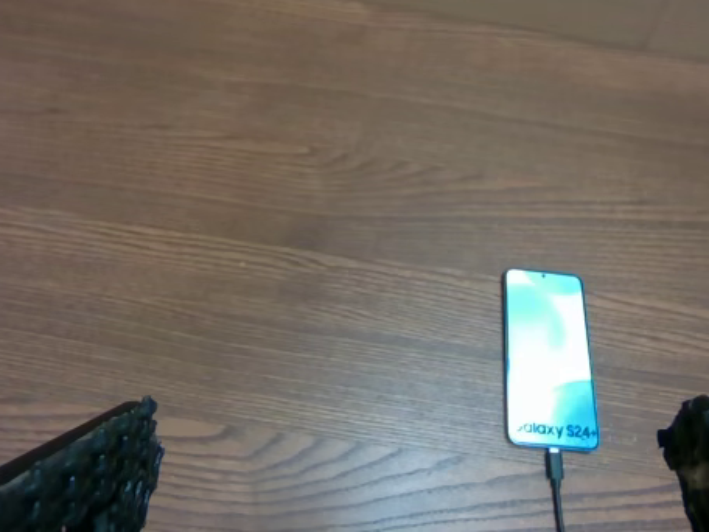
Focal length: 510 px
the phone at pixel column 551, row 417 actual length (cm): 15
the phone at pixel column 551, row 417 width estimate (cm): 7
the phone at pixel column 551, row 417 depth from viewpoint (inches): 16
